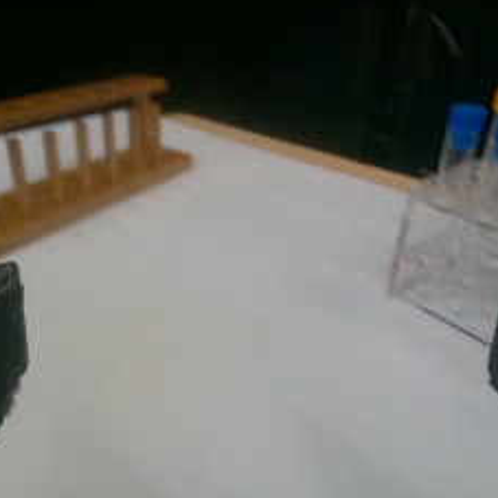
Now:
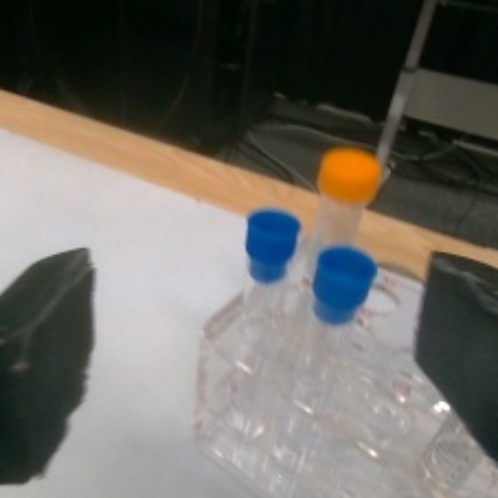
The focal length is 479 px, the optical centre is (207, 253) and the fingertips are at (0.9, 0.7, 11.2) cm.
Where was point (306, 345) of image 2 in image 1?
[494, 188]
